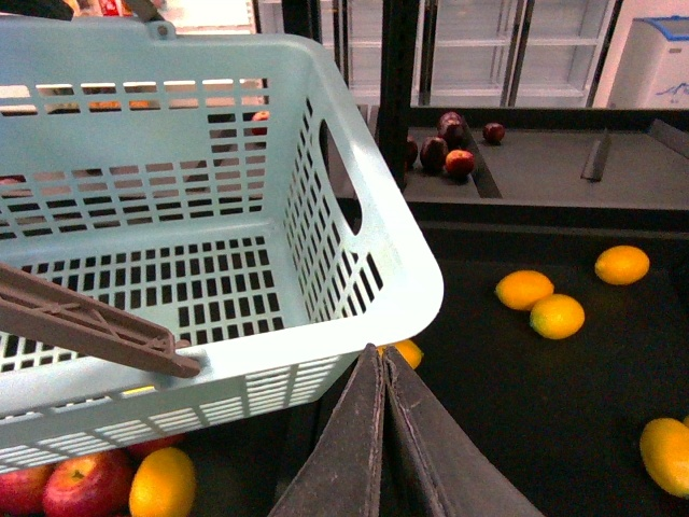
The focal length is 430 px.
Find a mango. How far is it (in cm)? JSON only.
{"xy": [666, 456], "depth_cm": 45.8}
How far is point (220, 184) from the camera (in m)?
0.411
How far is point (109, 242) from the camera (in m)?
0.416
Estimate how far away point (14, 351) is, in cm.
34.9
